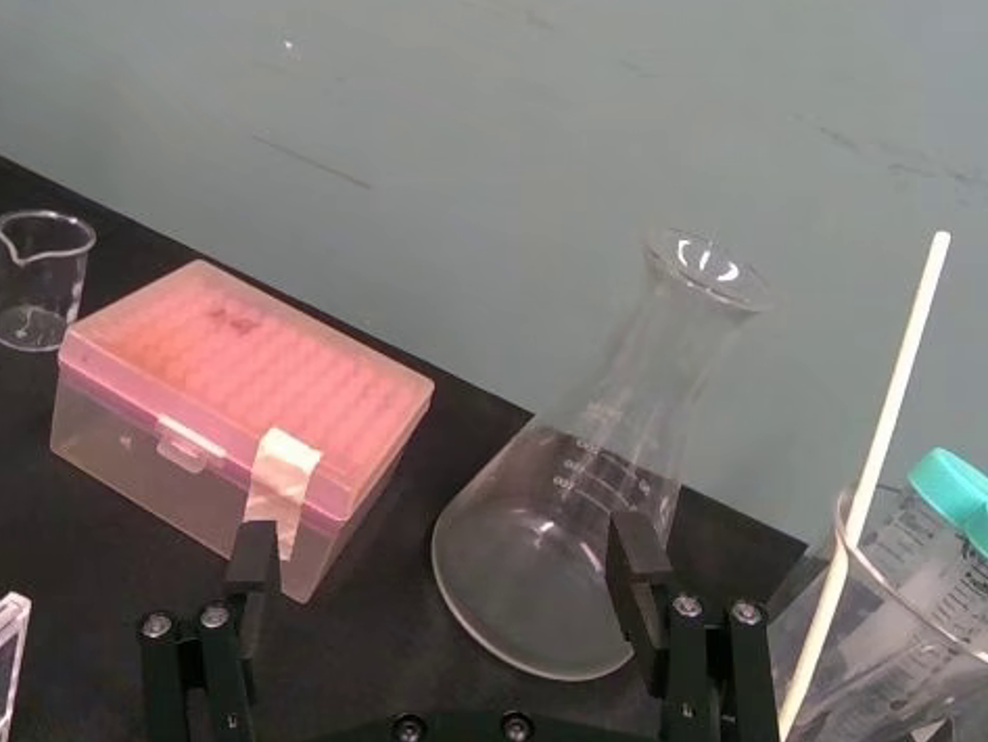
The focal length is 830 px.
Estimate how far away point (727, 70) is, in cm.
57.9
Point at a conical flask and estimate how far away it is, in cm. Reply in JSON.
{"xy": [443, 569], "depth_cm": 30.2}
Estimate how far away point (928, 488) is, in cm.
26.3
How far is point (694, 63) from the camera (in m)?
0.585
